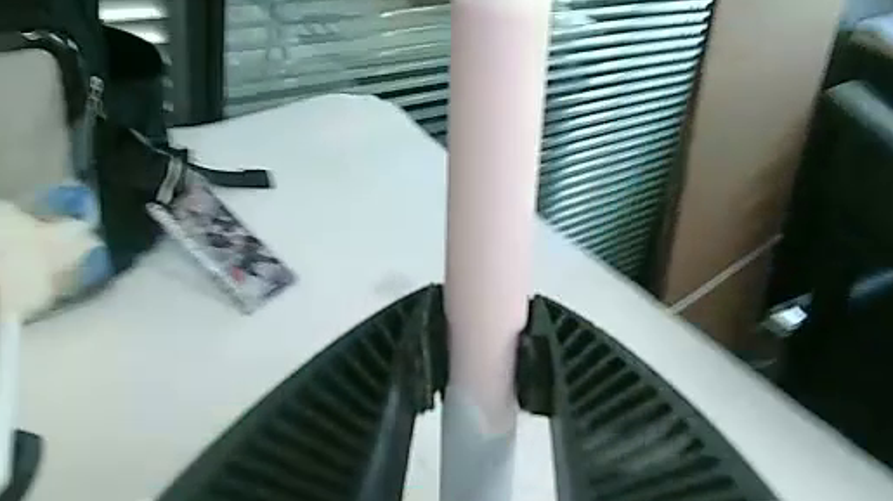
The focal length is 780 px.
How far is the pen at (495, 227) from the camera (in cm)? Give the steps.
Real size ≈ 1.3 cm
Edge pixels: (446, 225), (532, 230)
Apparent size = sqrt((532 - 446)^2 + (230 - 225)^2) = 86 px
Distance = focal length * real size / apparent size = 780 * 1.3 / 86 = 11.8 cm
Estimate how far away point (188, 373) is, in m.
0.489
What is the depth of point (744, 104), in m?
1.354
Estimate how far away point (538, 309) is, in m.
0.128
